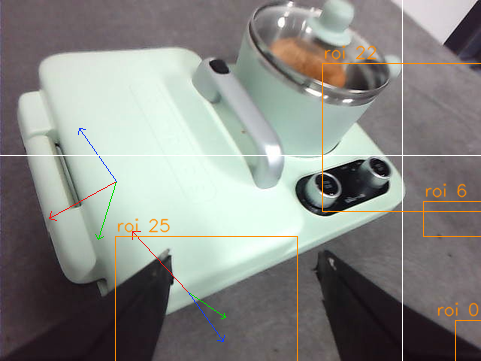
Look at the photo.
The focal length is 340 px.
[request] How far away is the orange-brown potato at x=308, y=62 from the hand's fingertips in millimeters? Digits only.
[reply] 289
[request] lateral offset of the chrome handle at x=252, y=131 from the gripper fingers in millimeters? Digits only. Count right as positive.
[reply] 4
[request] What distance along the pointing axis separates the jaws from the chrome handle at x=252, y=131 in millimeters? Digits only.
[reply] 182
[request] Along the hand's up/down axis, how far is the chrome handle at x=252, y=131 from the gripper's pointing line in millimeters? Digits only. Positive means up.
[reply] 8
